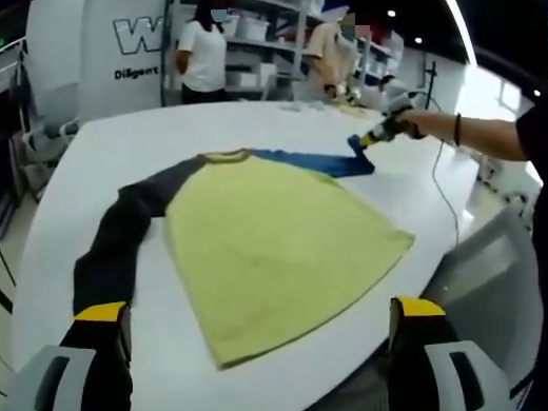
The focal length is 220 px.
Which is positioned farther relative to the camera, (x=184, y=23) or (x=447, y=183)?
(x=184, y=23)

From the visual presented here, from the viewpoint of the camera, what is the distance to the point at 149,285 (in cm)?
22.4

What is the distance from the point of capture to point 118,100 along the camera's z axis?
187.9cm

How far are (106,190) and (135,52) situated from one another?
2.44 metres

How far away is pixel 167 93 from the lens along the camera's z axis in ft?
6.83

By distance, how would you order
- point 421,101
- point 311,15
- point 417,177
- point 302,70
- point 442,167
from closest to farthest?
point 417,177, point 442,167, point 421,101, point 311,15, point 302,70

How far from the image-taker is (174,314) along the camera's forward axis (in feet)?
0.66

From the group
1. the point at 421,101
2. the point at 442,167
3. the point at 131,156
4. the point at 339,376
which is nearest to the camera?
the point at 339,376

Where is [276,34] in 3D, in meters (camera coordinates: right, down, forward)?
(0.091, -2.451, 2.536)

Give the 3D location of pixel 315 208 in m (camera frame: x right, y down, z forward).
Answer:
(0.074, 0.005, 0.396)

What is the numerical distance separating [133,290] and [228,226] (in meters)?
0.17

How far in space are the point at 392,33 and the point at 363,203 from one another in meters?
5.58

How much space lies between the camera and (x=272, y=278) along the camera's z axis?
261mm

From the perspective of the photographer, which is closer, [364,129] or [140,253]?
[140,253]

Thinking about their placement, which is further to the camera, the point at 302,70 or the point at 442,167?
the point at 302,70

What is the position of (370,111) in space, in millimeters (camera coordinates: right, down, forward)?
(876, -831, 1748)

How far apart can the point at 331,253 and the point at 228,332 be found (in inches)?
7.11

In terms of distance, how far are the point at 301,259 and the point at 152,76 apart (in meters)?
2.70

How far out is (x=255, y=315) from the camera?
21.8cm

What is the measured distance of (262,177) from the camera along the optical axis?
1.513 feet

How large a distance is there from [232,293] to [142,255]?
132 millimetres

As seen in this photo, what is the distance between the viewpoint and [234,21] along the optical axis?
1654 mm

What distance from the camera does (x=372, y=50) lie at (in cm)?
341.5
